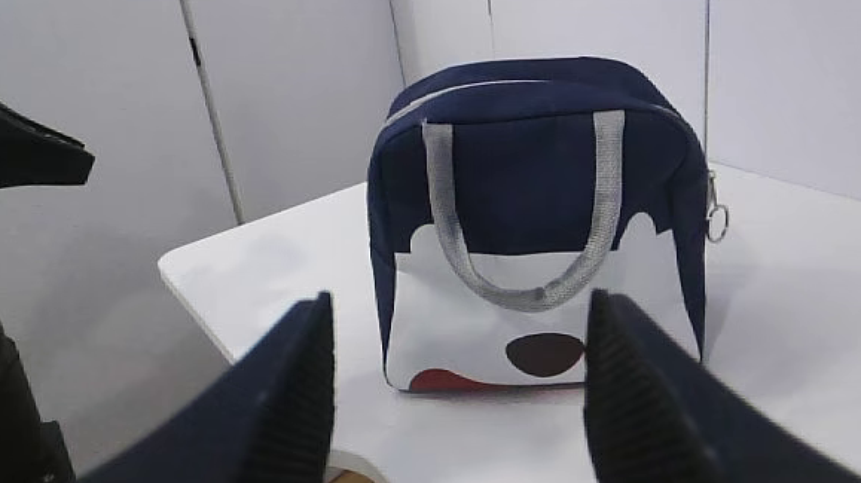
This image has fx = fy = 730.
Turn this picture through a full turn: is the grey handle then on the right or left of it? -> Right.
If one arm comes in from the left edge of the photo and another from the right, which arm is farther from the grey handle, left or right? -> Left.
